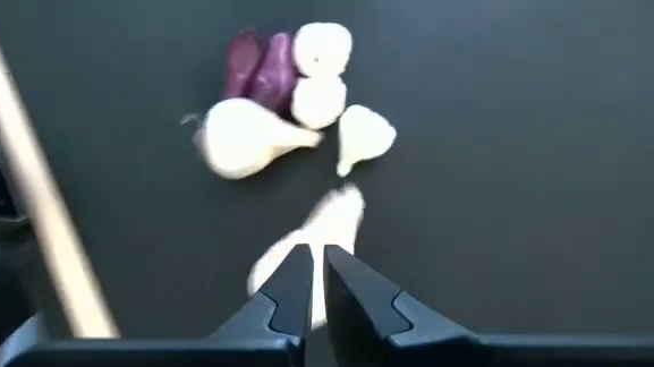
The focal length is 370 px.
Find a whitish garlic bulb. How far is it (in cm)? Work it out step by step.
Position in the image: (367, 134)
Edges: (339, 140), (392, 143)
Apparent span = sqrt((392 - 339)^2 + (143 - 140)^2) = 53 px
Actual span ≈ 3.2 cm
Depth = focal length * actual span / apparent span = 370 * 3.2 / 53 = 22.3 cm
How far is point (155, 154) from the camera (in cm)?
25.8
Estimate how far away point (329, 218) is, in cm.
23.9
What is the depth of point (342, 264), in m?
0.09
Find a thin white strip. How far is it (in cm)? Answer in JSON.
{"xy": [88, 315], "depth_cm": 24.4}
